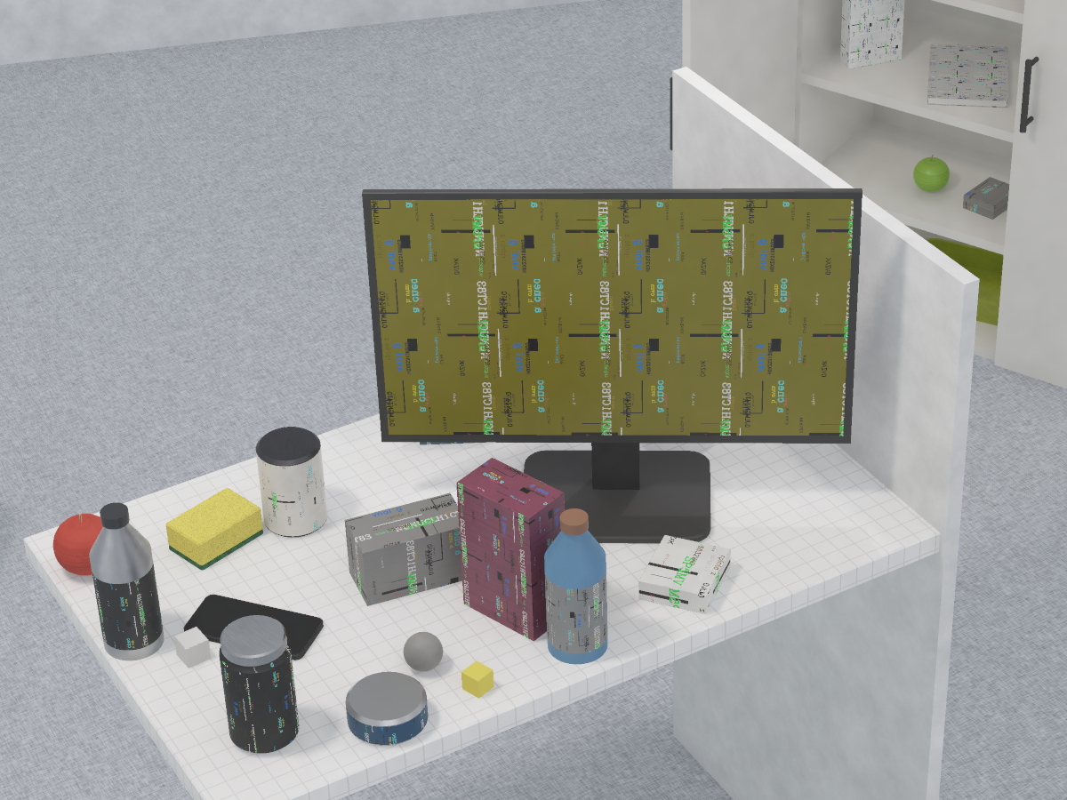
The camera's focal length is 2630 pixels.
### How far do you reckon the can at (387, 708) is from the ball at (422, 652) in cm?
Straight line: 10 cm.

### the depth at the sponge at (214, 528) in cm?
299 cm.

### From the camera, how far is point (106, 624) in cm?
That's 284 cm.

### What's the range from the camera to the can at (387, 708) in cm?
That's 273 cm.

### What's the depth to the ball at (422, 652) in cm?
The camera is 280 cm from the ball at (422, 652).

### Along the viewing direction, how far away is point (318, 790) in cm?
It's 269 cm away.

